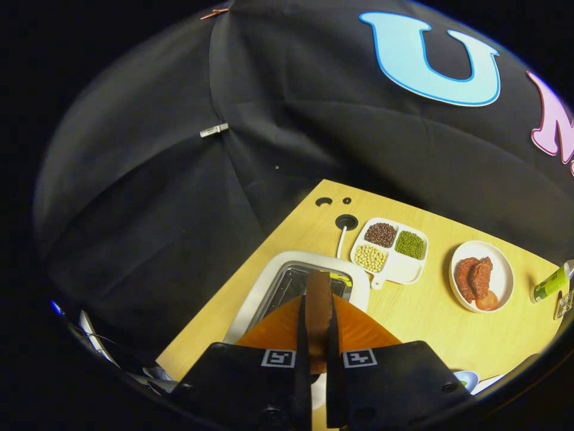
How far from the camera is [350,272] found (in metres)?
0.190

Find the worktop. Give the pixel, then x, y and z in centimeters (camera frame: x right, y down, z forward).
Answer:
[411,311], at (22.0, 20.4, 26.5)

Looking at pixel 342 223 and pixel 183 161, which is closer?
pixel 342 223

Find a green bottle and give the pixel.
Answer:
(554, 281)

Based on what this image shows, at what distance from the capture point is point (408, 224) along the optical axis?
41.5 centimetres

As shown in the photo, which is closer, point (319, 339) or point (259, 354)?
point (259, 354)

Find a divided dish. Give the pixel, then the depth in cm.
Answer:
(392, 248), 36.0 cm

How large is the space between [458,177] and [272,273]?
502 mm

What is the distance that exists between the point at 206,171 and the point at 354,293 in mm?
661

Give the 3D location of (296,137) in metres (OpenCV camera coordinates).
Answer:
(0.023, -0.286, 0.587)

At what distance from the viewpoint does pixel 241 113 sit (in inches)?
22.80

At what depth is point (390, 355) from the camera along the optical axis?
0.177 ft

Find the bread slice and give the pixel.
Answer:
(318,299)

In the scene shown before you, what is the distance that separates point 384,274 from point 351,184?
0.374 meters

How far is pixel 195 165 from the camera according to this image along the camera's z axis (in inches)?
24.22

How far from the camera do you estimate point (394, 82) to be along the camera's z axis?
289 mm

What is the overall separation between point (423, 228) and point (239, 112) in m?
0.698

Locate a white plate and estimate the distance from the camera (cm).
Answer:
(482, 276), 23.1 cm

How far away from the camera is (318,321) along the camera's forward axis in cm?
10.0

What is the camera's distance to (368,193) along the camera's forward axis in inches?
20.84

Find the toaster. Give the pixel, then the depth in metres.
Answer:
[267, 284], 0.198 metres

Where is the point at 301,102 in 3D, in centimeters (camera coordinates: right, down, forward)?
(2.4, -37.3, 47.5)
